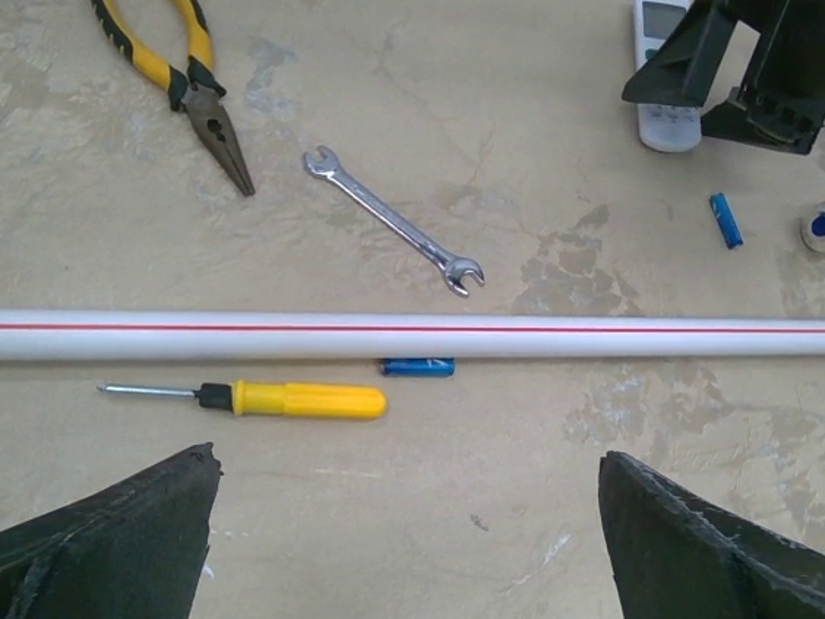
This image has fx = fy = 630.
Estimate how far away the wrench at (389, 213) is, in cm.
39.5
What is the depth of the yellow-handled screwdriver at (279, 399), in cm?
32.7
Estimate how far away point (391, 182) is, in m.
0.403
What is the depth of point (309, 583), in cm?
32.6
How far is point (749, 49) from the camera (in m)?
0.538
